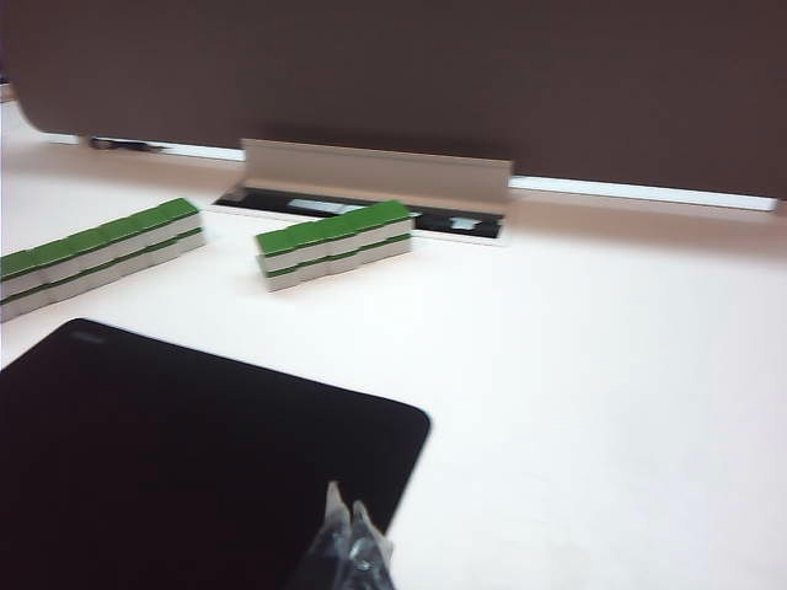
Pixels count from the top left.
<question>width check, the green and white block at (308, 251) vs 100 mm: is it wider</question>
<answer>No.</answer>
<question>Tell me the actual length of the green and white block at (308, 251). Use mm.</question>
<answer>~169 mm.</answer>
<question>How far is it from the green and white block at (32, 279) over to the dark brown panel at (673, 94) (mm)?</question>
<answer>~681 mm.</answer>
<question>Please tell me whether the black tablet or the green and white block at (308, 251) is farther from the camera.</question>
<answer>The green and white block.</answer>
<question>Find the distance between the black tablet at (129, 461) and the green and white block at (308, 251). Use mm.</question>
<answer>~251 mm.</answer>
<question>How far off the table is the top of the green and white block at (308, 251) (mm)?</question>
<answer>~44 mm.</answer>
